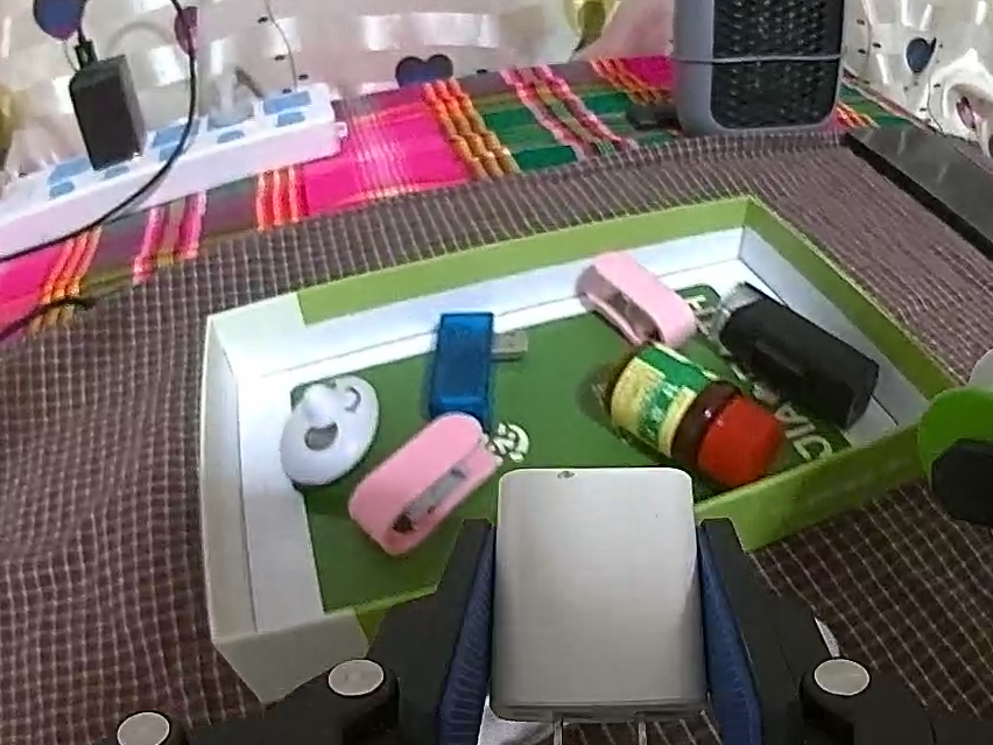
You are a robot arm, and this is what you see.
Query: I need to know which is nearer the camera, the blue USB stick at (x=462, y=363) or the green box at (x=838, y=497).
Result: The green box
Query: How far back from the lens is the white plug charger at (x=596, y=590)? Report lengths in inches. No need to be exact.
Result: 4in
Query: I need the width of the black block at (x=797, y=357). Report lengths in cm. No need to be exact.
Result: 3cm
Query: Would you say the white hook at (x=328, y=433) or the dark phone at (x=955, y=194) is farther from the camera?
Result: The dark phone
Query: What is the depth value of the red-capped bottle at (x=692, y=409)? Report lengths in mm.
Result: 220mm
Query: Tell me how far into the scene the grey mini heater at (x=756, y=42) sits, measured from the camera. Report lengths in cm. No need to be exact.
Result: 39cm
